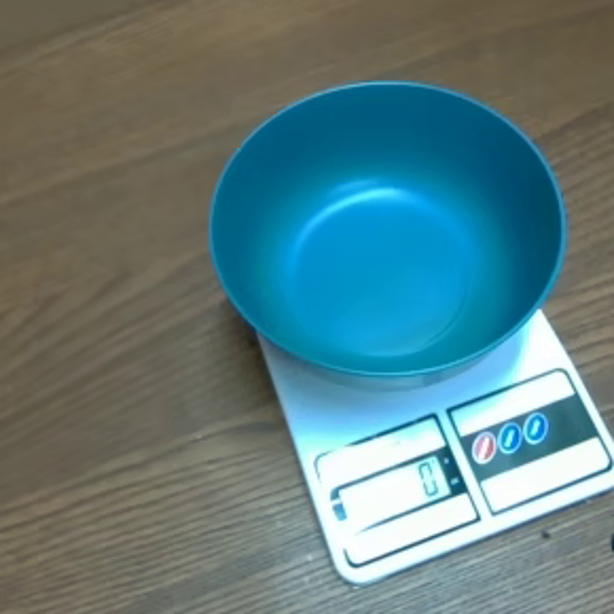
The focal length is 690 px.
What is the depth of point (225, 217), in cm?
34.8
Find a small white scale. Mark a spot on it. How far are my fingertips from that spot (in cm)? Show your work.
Where the fingertips would meet: pixel (304, 503), depth ~ 9.5 cm
Small white scale: pixel (447, 458), depth ~ 34.8 cm
Ahead = object depth - fingertip depth = 34.8 - 9.5 = 25.3 cm
Right of the fingertips ~ 7.0 cm
Down from the fingertips ~ 6.7 cm
Total distance = sqrt(ahead**2 + right**2 + down**2) = sqrt(25.3**2 + 7.0**2 + 6.7**2) = 27.1 cm
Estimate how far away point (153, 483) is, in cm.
37.0
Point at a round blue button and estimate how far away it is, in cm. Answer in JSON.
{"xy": [536, 424], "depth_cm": 35.3}
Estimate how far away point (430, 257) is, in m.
0.388
